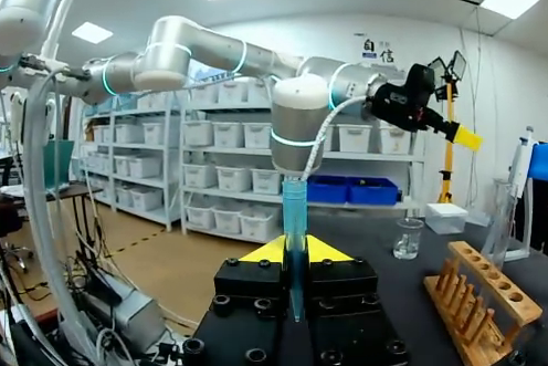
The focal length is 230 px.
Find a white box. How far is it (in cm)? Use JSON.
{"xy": [352, 135], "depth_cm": 192.1}
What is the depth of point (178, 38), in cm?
45.2
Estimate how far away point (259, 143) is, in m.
2.12
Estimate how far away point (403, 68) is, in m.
2.30
